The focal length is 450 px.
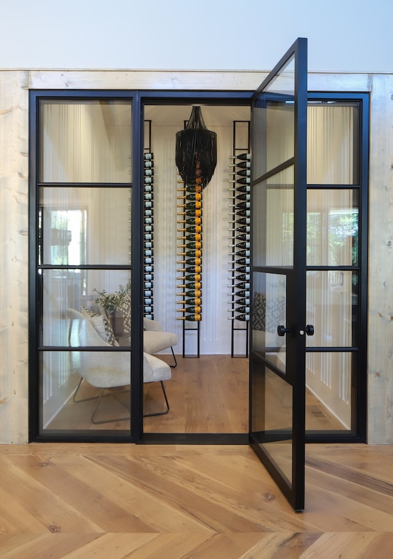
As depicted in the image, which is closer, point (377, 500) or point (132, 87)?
point (377, 500)

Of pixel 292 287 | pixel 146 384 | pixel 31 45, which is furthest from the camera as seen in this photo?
pixel 146 384

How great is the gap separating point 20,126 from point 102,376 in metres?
1.72

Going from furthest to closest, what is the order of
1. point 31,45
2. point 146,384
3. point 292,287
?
point 146,384 > point 31,45 > point 292,287

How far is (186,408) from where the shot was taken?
375cm

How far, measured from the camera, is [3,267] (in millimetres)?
2922

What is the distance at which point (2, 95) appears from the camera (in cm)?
288

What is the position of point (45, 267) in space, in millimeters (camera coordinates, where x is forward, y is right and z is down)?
(2938, -999, -79)

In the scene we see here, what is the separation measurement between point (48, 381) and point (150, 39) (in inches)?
92.1

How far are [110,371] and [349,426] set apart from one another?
5.43 feet

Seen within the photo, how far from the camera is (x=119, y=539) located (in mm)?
1943

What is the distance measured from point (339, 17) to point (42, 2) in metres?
1.92

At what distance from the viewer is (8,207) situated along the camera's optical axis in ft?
9.53

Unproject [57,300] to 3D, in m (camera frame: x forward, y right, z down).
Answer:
(2.96, -0.92, 0.14)

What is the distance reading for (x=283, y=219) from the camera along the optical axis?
95.4 inches

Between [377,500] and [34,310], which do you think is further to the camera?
[34,310]

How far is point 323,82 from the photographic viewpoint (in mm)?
2904

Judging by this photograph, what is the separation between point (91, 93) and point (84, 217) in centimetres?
81

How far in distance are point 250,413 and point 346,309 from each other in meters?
0.95

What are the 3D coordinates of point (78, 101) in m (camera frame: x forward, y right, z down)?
(2.93, -0.78, -1.17)

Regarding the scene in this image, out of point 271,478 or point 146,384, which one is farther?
point 146,384

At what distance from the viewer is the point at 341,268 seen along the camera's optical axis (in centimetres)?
295

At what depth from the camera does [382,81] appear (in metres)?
2.91
